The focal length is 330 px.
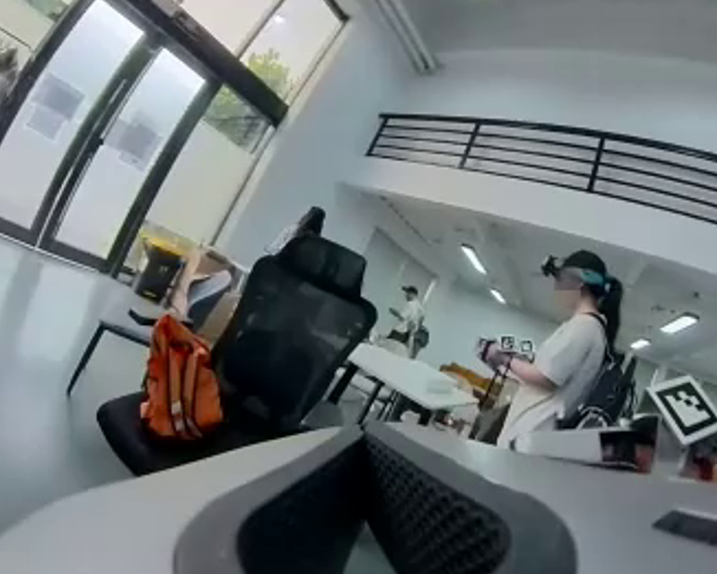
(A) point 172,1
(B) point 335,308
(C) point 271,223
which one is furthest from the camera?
(C) point 271,223

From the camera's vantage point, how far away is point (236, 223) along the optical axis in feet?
11.759

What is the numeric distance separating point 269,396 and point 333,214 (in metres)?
3.650

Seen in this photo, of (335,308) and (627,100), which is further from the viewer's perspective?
(627,100)

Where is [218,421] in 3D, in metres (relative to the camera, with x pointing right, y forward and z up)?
(-0.423, 0.948, -0.412)

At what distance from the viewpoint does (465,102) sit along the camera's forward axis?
4030 mm

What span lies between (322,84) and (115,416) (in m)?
4.139

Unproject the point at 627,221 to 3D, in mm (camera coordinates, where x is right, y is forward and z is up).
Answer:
(2787, 2818, 644)

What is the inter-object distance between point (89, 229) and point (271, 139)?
7.320 feet

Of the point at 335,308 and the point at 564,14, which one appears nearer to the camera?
the point at 335,308

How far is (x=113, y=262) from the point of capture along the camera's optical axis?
9.799 feet

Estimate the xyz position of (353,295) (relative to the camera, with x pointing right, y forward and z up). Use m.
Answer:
(-0.021, 1.241, -0.034)

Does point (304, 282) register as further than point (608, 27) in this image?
No

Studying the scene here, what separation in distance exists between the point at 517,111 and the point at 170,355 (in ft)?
14.591

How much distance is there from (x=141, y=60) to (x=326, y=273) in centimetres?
309.5

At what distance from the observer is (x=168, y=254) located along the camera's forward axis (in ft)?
10.308

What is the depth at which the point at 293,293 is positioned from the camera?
124.7cm

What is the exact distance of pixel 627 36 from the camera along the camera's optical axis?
259.0cm

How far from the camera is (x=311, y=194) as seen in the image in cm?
418.4

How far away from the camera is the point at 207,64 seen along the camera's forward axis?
286.3 centimetres

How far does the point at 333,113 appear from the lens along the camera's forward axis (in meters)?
3.985

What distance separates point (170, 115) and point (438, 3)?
3769 millimetres

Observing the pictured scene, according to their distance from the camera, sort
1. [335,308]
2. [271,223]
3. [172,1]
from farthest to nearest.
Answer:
[271,223] → [172,1] → [335,308]
